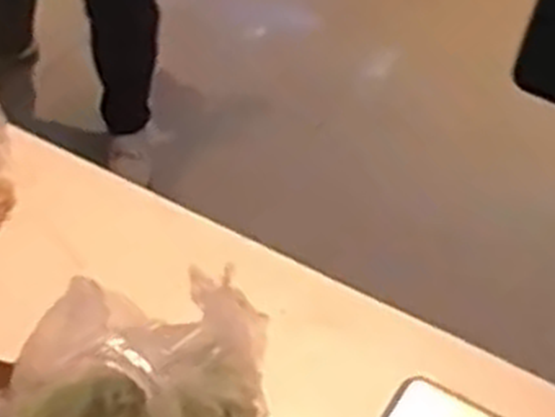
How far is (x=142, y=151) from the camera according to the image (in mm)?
2093

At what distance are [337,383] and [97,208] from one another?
0.259m

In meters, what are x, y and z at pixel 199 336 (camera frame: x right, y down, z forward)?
(-0.042, 0.069, 0.547)

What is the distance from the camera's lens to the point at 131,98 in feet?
6.676

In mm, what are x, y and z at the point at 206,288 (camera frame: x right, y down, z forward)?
(-39, 44, 553)

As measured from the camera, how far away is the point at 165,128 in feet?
7.098

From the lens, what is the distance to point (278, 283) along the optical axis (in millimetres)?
832

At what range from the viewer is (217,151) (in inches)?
85.93

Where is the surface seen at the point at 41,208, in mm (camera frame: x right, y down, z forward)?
(-207, 0, 880)

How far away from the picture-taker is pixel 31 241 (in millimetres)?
867

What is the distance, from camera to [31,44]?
7.283 feet

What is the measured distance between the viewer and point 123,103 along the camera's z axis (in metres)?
2.047

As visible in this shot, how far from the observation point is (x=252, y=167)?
2.164 m
